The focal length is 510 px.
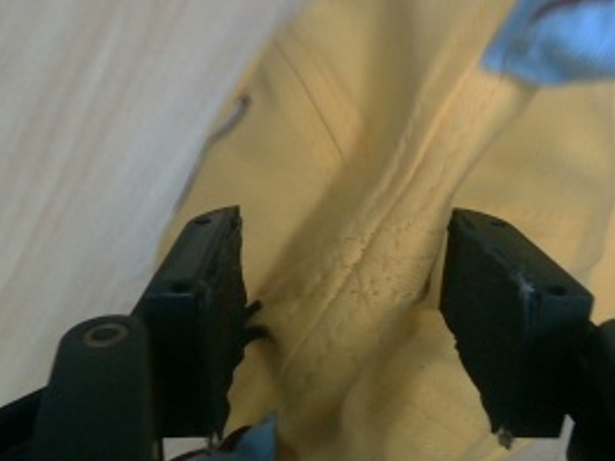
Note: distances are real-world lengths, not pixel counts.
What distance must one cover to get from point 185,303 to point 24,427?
0.085 feet

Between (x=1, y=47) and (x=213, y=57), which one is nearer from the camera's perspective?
(x=213, y=57)

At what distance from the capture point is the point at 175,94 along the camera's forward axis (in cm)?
23.4

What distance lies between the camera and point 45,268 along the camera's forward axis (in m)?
0.251

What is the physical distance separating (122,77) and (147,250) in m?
0.083

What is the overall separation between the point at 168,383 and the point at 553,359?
0.057 meters

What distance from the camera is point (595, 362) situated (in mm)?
70

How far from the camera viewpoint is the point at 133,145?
0.239 metres

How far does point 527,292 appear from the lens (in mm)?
74

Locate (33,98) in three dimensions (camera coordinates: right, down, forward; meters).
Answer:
(-0.137, -0.066, 0.249)

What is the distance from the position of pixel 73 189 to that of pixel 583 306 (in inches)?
9.24

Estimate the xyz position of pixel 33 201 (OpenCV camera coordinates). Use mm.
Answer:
(-138, -15, 251)

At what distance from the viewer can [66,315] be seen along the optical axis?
0.250m

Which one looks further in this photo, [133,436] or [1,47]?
[1,47]

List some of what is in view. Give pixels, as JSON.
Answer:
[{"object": "soft yellow fabric hat", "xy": [411, 220]}]

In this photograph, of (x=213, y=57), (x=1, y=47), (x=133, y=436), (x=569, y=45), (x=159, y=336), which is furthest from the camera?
(x=1, y=47)

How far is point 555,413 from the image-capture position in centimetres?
7.7

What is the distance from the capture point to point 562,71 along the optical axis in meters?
0.103
